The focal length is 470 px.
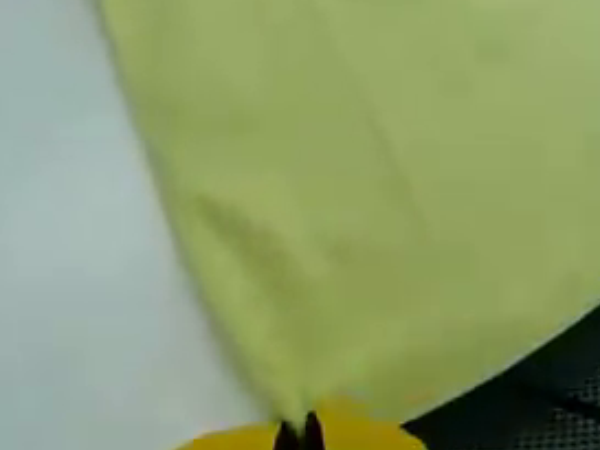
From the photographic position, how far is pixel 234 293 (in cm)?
13.1

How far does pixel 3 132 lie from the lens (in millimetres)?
129

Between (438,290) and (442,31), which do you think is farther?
(442,31)

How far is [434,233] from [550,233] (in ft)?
0.163

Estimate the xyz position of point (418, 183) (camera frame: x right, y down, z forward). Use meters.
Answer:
(0.038, -0.013, 0.144)

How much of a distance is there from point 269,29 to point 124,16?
51 millimetres

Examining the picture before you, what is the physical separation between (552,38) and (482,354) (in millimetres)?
139

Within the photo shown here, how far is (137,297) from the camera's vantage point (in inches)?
5.01

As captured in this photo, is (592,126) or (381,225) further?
(592,126)

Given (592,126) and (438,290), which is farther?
(592,126)

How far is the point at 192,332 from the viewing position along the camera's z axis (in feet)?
0.420

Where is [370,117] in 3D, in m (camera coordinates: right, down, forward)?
(0.023, -0.035, 0.148)

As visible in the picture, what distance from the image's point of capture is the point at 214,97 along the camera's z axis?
0.460 feet

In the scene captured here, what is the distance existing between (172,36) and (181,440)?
0.127m

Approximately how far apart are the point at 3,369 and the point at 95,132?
80mm

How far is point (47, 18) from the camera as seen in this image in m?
0.139

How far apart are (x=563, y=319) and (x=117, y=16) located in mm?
191

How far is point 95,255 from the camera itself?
0.127 metres

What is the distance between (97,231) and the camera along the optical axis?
5.07 inches

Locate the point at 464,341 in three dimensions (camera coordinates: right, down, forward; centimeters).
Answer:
(5.2, 3.6, 13.7)

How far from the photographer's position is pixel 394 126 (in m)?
0.148
